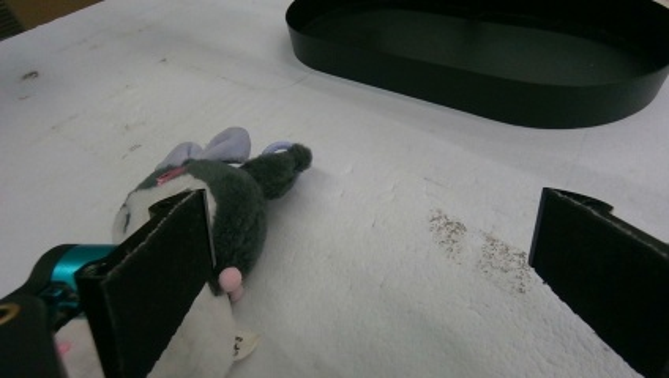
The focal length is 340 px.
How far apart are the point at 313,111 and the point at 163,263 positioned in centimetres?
19.7

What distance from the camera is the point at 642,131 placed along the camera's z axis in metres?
0.20

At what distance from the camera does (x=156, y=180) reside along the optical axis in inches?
5.69

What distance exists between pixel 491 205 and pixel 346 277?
8.4 centimetres

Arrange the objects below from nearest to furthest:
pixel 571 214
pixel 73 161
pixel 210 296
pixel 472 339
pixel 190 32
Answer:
1. pixel 571 214
2. pixel 210 296
3. pixel 472 339
4. pixel 73 161
5. pixel 190 32

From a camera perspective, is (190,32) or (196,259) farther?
(190,32)

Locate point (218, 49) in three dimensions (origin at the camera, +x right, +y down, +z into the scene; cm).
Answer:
(-11.7, -14.4, 34.8)

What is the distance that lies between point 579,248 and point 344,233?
0.11 meters

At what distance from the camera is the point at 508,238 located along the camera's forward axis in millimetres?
161

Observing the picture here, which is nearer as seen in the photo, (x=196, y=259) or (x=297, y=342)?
(x=196, y=259)

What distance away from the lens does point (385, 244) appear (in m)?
0.17

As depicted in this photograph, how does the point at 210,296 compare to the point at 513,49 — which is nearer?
the point at 210,296

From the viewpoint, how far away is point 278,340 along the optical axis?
0.14 metres

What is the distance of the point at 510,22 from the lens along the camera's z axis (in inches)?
12.02

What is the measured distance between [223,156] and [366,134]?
0.333 ft

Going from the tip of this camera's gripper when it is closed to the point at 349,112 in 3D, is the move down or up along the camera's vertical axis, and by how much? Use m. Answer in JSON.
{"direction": "up", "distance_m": 0.064}

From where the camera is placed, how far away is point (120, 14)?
18.52 inches

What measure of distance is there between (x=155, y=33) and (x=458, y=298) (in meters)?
0.43

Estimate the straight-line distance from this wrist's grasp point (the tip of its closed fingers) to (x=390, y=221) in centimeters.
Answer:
6.8

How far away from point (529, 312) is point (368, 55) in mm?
192

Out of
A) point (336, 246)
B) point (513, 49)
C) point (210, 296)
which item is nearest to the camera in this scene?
point (210, 296)

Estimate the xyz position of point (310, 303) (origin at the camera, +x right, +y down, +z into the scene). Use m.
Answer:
(-0.010, 0.050, 0.152)

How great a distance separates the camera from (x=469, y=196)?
0.594 ft

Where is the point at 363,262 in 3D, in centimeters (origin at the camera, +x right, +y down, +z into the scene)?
(1.4, 3.4, 16.2)

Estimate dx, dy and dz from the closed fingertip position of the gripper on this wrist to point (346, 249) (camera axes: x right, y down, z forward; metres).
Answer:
(-0.003, 0.021, 0.056)

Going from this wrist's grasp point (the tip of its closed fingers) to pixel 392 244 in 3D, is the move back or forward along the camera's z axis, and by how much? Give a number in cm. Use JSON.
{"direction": "forward", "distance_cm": 5.4}

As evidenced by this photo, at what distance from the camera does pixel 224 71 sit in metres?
0.31
